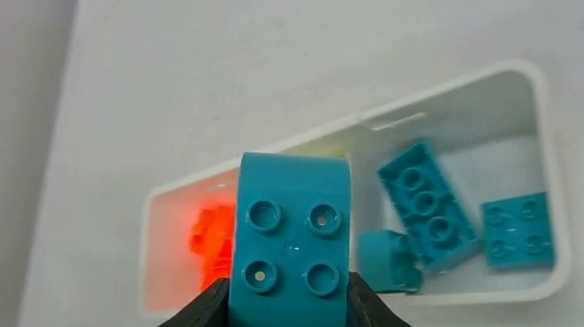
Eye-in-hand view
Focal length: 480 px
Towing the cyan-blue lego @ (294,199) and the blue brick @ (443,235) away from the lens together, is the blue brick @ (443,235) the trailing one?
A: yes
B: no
B
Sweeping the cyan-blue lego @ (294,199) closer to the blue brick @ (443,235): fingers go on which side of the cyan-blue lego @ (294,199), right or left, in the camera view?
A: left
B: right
A
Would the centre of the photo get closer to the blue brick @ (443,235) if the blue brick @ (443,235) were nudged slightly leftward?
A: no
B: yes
B
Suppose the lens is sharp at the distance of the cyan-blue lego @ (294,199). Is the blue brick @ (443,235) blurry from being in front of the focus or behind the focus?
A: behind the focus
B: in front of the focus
A
